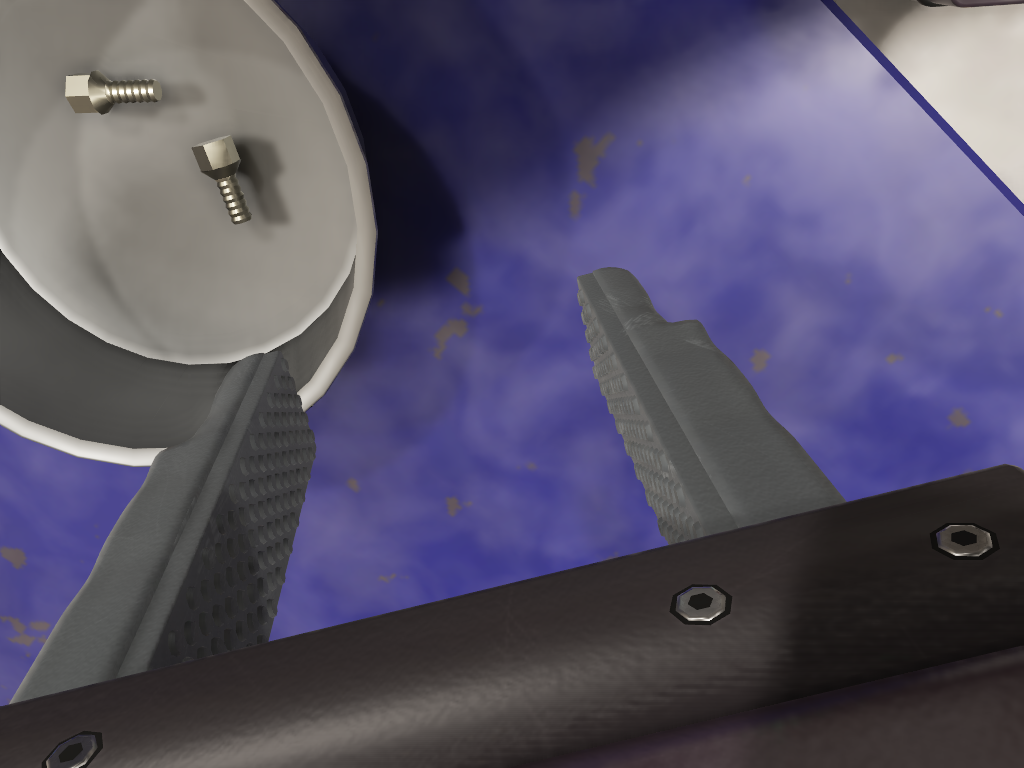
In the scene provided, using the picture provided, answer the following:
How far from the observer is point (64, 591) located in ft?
1.423

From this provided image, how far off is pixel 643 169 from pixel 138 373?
0.708 feet

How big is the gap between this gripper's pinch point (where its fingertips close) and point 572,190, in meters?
0.158

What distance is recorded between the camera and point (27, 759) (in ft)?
0.229

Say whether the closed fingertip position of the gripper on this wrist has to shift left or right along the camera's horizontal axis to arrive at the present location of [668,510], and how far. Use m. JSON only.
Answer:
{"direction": "right", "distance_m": 0.035}

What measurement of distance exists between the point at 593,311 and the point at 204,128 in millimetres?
222

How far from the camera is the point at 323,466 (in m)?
0.387

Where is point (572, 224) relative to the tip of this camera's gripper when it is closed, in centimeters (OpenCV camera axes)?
(3.7, -5.5, 14.4)

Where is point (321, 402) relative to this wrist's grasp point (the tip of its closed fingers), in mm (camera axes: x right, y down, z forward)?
(-66, 12, 188)

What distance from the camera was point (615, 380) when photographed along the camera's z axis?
0.145 m

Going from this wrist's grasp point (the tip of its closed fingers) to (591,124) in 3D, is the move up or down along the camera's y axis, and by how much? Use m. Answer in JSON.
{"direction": "up", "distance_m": 0.088}

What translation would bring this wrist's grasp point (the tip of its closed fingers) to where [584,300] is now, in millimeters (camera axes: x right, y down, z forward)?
(29, -12, -12)

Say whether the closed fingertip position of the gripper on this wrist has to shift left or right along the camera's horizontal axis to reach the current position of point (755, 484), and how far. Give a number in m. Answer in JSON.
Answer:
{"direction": "right", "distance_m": 0.042}

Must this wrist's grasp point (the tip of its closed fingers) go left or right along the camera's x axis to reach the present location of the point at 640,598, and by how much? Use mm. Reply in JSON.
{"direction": "right", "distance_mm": 25}

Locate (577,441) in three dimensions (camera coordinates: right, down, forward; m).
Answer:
(0.027, 0.024, 0.370)

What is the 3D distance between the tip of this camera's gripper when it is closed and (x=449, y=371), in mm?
177

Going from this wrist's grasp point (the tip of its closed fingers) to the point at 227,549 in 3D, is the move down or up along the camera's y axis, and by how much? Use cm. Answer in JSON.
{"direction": "down", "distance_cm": 2.8}

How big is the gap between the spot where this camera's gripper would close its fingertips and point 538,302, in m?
0.164

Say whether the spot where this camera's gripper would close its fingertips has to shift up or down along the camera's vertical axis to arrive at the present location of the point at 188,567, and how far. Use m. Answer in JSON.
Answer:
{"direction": "down", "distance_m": 0.028}

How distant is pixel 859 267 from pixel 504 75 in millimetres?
148
